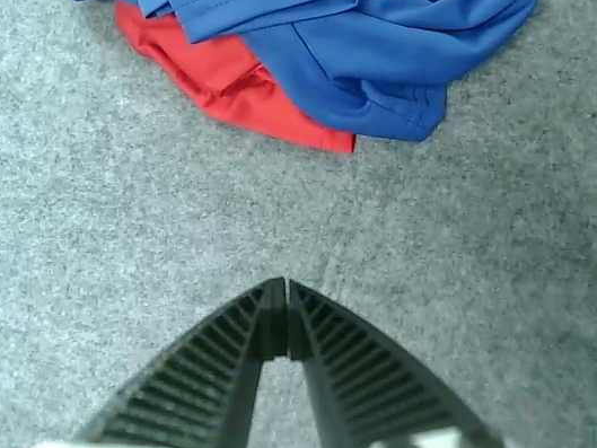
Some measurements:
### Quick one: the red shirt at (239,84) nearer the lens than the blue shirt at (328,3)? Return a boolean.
False

